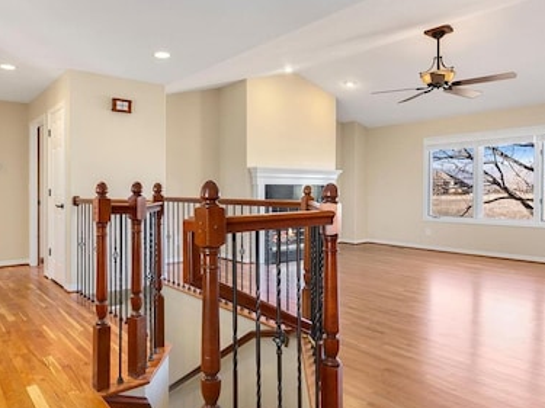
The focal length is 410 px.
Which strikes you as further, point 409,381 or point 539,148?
point 539,148

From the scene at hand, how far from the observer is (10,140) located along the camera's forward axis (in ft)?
17.1

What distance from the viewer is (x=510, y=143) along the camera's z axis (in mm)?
7533

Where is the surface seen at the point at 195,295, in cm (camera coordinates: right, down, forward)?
(-81, 95, 416)

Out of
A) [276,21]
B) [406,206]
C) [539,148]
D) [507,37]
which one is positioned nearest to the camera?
[276,21]

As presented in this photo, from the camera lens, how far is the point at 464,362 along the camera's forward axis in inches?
116

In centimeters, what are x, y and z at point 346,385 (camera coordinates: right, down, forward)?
(41, 107, 251)

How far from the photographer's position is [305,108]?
7.25 meters

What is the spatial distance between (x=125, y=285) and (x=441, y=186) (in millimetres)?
6230

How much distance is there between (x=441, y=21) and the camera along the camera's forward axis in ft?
14.0

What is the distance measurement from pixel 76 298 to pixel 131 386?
200 centimetres

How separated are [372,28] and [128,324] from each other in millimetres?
3379

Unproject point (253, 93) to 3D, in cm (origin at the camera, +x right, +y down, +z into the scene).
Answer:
(-34, -171, 643)

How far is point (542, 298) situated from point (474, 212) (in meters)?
3.27

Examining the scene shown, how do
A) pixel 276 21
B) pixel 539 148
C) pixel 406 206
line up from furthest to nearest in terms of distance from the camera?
pixel 406 206 > pixel 539 148 > pixel 276 21

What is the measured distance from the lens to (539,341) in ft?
11.2

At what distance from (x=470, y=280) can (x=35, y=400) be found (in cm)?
518

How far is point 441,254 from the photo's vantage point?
25.5 ft

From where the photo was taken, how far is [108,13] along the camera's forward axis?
2876mm

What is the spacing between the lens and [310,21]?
10.8 feet

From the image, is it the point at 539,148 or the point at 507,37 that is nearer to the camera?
the point at 507,37

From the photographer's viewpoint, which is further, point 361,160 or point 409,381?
point 361,160

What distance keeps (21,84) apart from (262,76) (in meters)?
3.44
